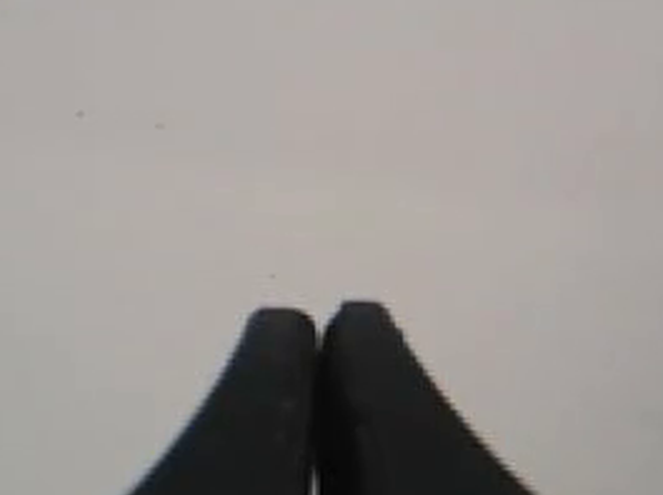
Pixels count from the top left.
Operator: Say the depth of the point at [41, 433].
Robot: 34.1 centimetres.
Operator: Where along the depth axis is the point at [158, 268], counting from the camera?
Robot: 39.5 centimetres.
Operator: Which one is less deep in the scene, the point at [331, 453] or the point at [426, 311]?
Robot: The point at [331, 453].
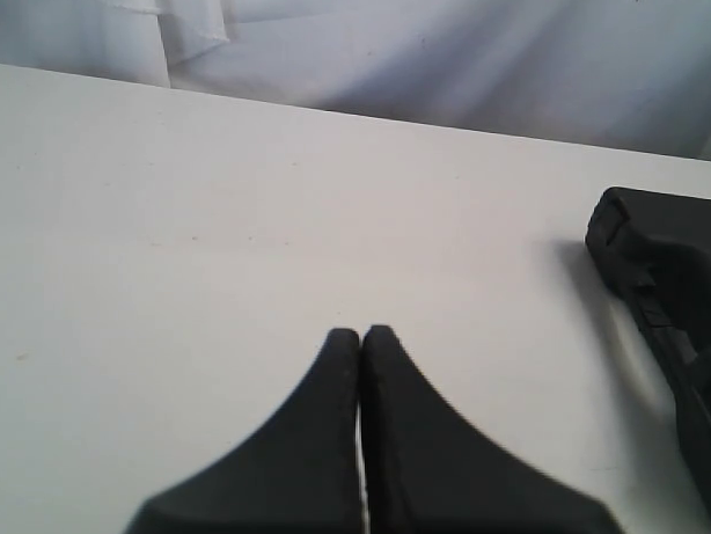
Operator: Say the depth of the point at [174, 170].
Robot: 53.6 centimetres.
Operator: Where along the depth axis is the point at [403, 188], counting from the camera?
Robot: 54.9 centimetres.
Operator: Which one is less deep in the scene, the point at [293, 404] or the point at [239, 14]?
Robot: The point at [293, 404].
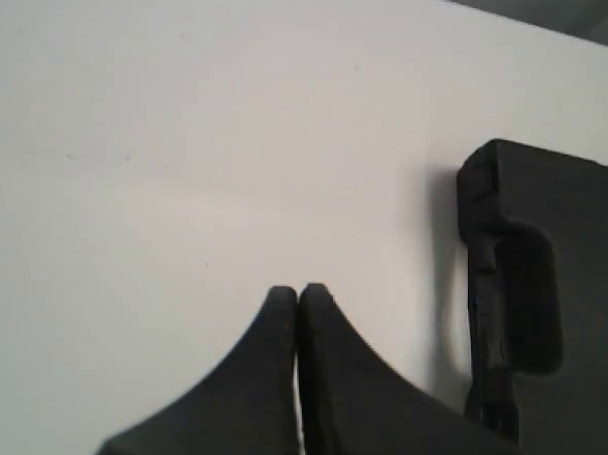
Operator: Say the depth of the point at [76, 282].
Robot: 35.9 centimetres.
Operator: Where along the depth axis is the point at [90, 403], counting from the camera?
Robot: 33.2 centimetres.
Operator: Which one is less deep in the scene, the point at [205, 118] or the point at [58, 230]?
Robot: The point at [58, 230].
